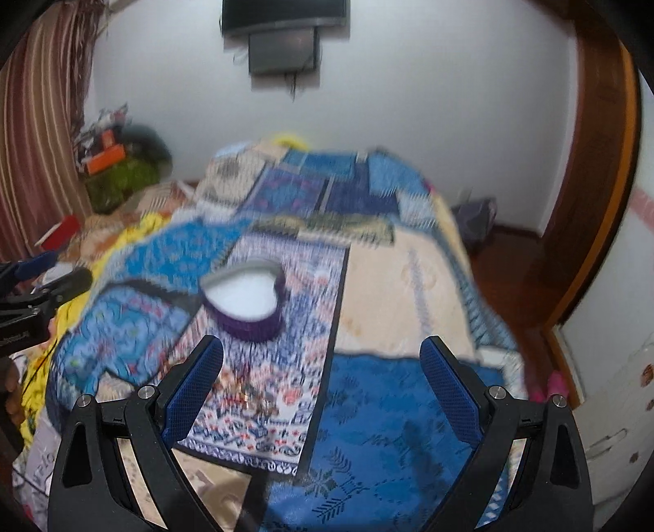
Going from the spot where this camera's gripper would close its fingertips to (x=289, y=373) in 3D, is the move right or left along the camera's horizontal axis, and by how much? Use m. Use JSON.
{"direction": "left", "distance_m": 0.027}

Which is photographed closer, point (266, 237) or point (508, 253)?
point (266, 237)

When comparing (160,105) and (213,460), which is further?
(160,105)

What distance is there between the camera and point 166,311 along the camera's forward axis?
0.271m

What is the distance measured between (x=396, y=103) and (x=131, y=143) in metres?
1.699

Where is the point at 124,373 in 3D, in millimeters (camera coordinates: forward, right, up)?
(197, -210, -111)

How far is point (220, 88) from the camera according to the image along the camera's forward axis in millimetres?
1201

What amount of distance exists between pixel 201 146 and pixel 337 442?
6.004 feet

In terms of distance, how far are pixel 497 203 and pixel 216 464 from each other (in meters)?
2.064

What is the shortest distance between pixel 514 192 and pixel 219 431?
6.918 ft

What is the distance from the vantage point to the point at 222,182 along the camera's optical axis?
2.163 feet

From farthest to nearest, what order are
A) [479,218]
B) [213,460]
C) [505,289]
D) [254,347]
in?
[479,218] > [505,289] > [254,347] > [213,460]

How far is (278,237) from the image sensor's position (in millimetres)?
396

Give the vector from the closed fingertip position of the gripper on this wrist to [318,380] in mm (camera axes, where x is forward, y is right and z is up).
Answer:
(76, -1, -59)

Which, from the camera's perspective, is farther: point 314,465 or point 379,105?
point 379,105

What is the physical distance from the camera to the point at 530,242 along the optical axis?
1.540m

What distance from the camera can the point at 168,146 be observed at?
1.452 m

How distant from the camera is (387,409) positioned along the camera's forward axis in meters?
0.174

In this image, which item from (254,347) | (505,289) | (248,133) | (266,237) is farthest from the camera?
(248,133)

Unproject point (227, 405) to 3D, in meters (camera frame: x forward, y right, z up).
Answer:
(0.182, -0.076, -0.114)

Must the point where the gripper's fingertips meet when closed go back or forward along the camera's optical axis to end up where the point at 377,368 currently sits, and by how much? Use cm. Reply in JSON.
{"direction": "forward", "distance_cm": 8.9}

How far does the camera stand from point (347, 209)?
636mm

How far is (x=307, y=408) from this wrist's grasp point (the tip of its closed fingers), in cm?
8.9

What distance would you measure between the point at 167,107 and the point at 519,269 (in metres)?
2.683

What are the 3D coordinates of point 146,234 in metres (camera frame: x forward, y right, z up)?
(0.603, -0.493, 0.103)

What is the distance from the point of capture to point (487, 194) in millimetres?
1472

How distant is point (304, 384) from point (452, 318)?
0.652 ft
